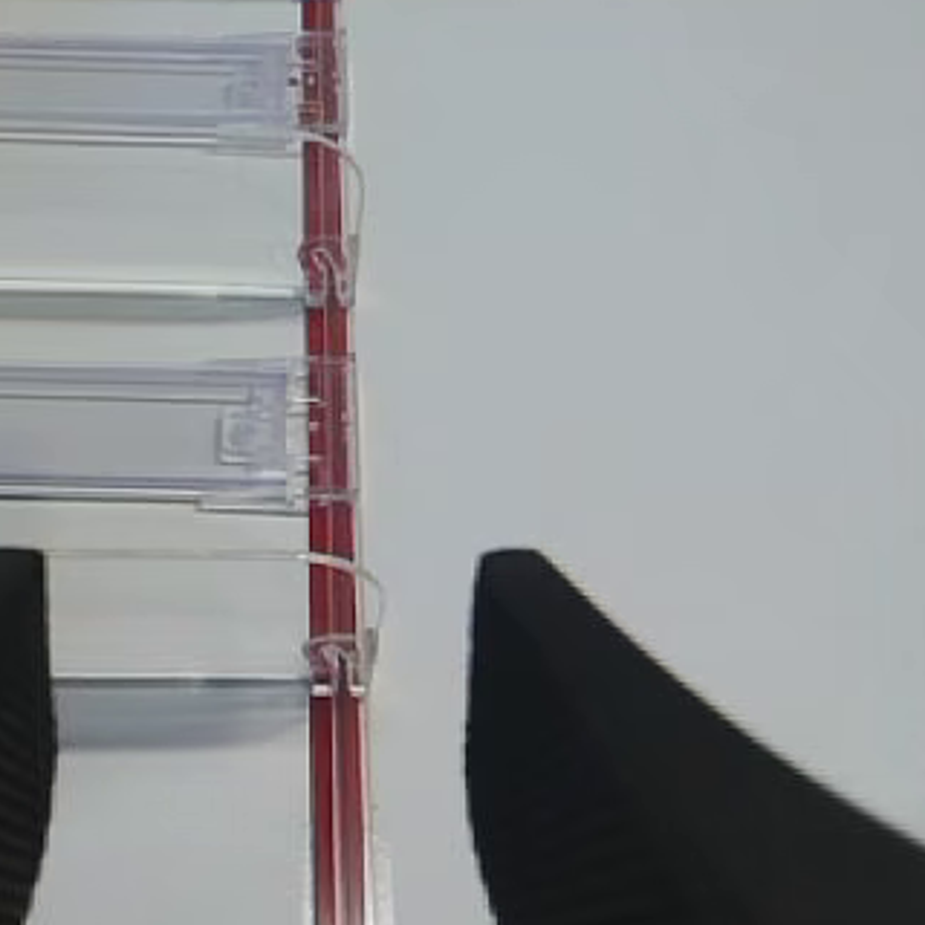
- fingertip-to-red rail lateral offset: right: 1.6 centimeters
